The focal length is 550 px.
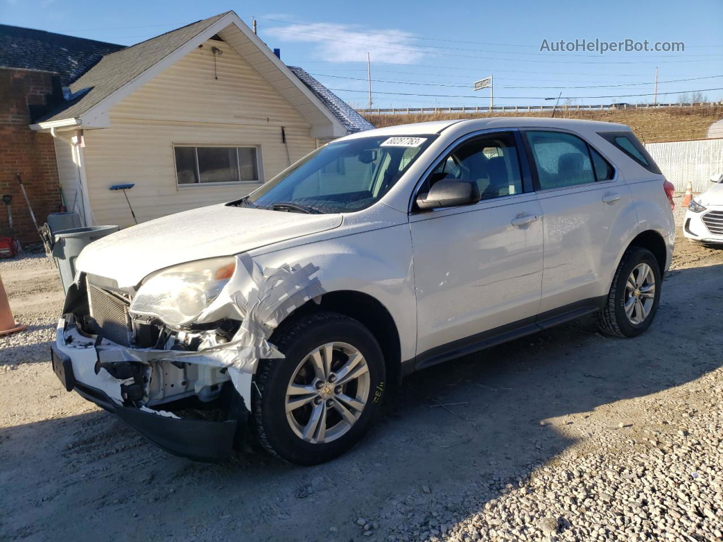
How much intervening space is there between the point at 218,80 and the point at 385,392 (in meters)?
11.3

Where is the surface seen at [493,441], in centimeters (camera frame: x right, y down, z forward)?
(81, 104, 333)

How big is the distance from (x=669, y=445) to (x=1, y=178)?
12.8 meters

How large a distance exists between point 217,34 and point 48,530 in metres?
12.2

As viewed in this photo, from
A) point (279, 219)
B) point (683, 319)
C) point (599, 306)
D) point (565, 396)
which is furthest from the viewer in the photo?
point (683, 319)

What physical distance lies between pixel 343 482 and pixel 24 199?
11.7m

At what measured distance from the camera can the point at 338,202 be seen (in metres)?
3.53

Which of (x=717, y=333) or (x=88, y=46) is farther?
(x=88, y=46)

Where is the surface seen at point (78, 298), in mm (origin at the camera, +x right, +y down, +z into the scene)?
(-1867, 184, 3598)

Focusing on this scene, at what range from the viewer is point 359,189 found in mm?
3611

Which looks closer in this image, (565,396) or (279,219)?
(279,219)

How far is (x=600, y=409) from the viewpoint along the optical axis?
12.2ft

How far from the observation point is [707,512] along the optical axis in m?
2.60

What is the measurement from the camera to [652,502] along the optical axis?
2.69 metres

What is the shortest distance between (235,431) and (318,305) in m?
0.79

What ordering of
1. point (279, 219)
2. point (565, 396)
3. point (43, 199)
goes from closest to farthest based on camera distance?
1. point (279, 219)
2. point (565, 396)
3. point (43, 199)

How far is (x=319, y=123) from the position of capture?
1467cm

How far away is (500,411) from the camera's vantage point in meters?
3.74

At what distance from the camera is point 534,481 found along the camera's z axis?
9.48 feet

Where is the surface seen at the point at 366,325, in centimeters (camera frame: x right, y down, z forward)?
(3, 33, 335)

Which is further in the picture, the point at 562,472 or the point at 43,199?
the point at 43,199

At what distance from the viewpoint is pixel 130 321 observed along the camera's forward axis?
9.75ft

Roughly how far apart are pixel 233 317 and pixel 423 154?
5.54 feet
